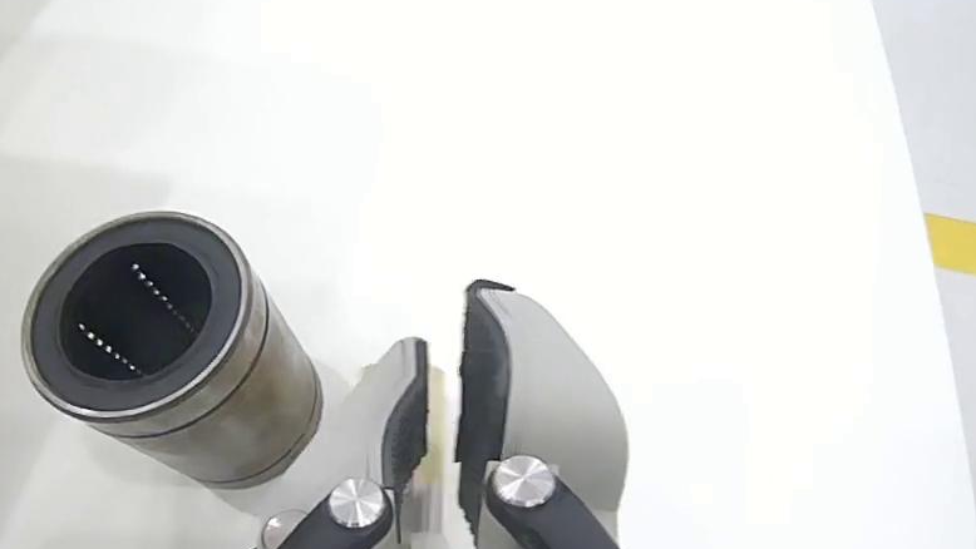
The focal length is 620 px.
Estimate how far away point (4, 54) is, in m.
0.27
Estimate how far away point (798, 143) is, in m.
0.23
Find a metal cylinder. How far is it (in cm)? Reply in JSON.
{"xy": [153, 332], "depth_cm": 16.1}
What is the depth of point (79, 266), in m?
0.14
